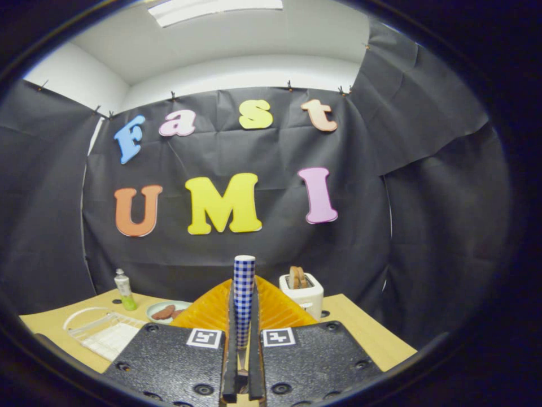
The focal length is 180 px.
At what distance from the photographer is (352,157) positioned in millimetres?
929

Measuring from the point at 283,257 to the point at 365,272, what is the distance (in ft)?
1.605

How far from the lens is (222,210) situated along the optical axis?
2.698 ft

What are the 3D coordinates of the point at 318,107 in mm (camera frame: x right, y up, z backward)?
(327, 688, -970)

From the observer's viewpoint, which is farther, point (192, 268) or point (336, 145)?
point (336, 145)

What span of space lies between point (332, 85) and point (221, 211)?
4.358ft

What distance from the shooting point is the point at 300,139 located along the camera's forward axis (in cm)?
91.6

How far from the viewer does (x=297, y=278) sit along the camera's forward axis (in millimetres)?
550

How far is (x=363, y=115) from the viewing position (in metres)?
0.906

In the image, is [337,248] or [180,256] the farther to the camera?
[337,248]

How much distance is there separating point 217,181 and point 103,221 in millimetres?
755

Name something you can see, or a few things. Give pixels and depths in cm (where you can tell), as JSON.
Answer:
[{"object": "white dish rack", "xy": [103, 333]}, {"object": "wooden table", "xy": [363, 333]}, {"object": "small green-bottomed bottle", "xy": [124, 289], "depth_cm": 44.5}, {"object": "orange ribbed plate", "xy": [210, 311]}, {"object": "blue-and-white checked handle", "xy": [244, 282], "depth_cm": 10.4}]

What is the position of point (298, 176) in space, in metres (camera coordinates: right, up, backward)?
(0.137, 0.151, -0.886)

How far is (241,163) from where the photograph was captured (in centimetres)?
87.0

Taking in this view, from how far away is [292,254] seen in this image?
0.814m

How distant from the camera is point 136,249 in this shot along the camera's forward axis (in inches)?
28.49

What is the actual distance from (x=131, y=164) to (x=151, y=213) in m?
0.378
